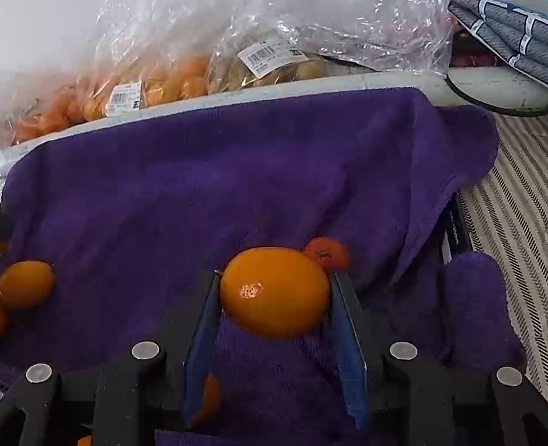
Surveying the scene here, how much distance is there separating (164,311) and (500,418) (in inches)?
6.19

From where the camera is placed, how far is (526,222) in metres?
0.16

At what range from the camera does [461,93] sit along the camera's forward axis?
0.693 ft

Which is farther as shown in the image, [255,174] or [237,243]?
[255,174]

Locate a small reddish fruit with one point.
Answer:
(327, 254)

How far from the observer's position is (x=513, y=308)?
136 mm

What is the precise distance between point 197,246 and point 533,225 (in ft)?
0.61

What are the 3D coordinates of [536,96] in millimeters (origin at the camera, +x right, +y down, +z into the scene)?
(192, -87, 200)

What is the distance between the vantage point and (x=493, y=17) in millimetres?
200

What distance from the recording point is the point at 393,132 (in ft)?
0.66

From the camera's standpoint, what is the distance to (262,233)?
18.8 cm

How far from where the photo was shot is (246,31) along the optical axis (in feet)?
0.93

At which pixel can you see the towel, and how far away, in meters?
(208, 173), 0.239 meters

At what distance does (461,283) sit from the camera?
0.404ft

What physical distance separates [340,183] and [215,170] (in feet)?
0.29

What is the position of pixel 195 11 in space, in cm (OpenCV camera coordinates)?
(-8.3, -21.8, 32.3)

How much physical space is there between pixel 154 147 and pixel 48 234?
0.364 feet

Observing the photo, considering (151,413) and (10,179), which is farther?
(10,179)

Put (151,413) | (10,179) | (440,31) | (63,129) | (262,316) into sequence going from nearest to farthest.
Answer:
(151,413), (262,316), (440,31), (10,179), (63,129)
